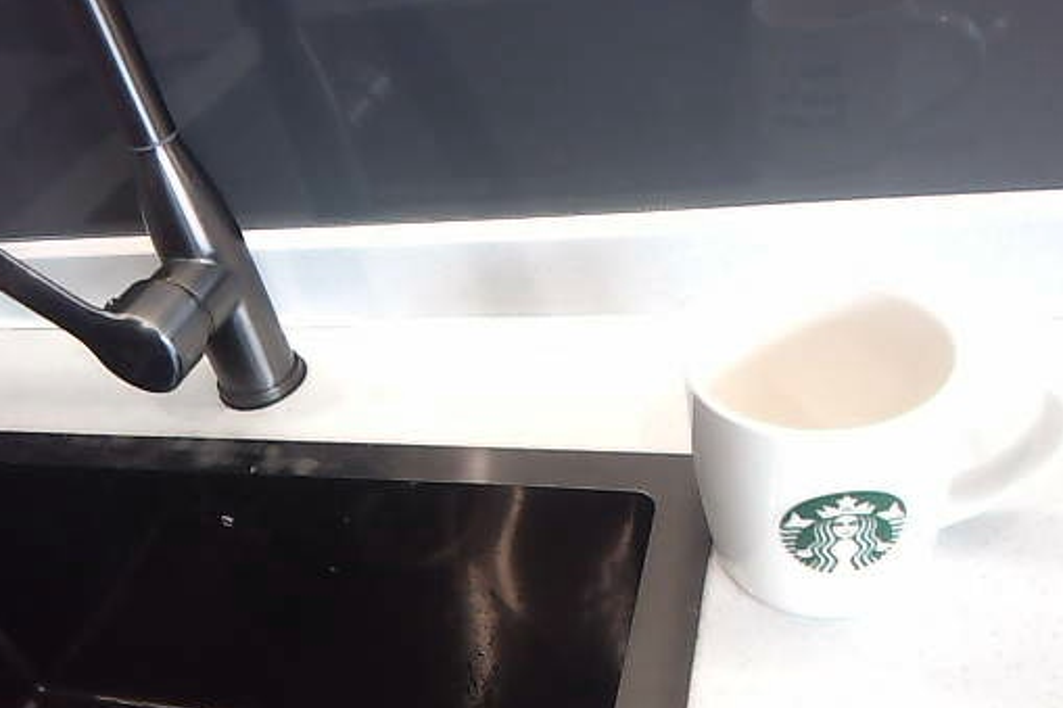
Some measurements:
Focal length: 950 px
Check which of the faucet and the mug at (838, 410) is farther from the camera. -> faucet
I'd like to know the width of the mug at (838, 410). Measure in centimetres. Leave out the unit. -> 10.8
